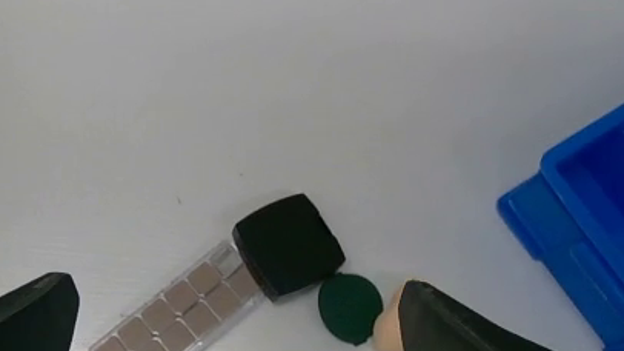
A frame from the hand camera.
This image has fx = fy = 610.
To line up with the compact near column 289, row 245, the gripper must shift right.
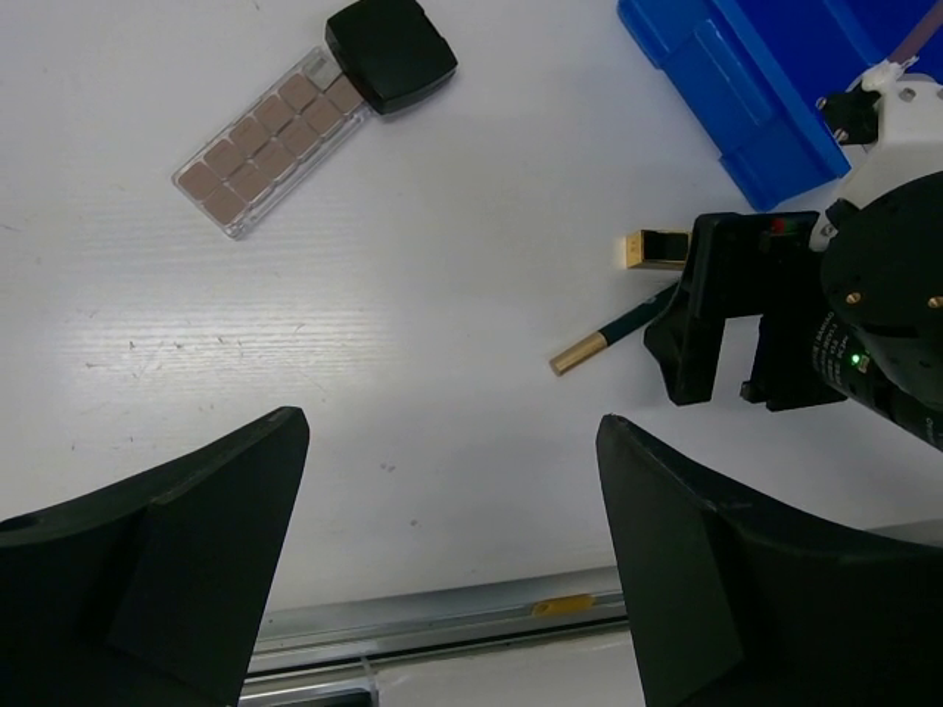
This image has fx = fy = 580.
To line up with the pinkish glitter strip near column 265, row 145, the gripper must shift left.
